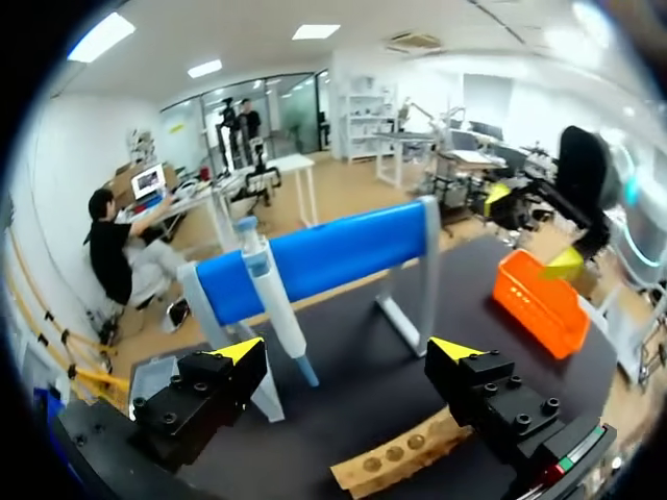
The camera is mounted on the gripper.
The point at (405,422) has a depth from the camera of 27.5 centimeters.
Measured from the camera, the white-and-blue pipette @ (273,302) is 18.2 centimeters away.
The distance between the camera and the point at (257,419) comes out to 28.3 centimeters.
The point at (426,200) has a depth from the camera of 24.9 centimeters.
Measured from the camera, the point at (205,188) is 139.2 centimeters away.
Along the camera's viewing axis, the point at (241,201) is 300.5 centimeters out.
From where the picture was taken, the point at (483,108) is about 373.8 centimeters away.
